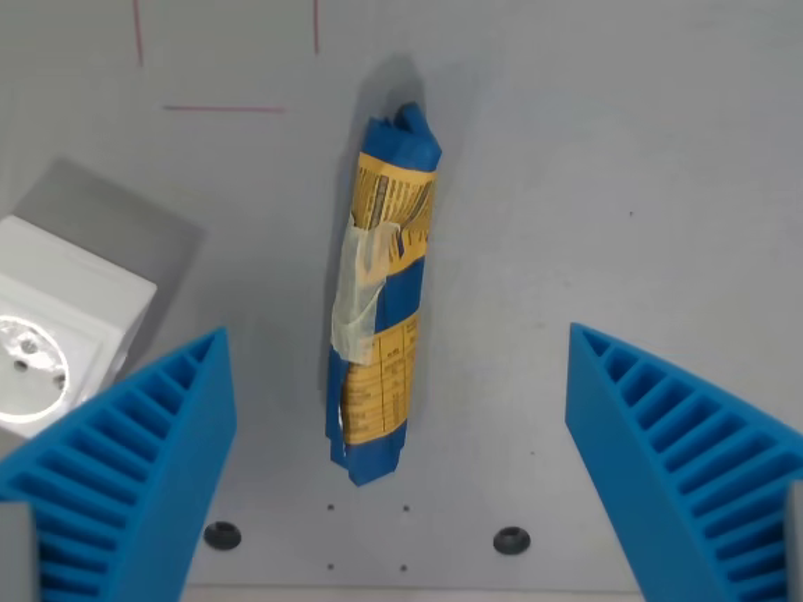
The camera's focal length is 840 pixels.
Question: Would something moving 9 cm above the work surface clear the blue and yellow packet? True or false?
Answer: True.

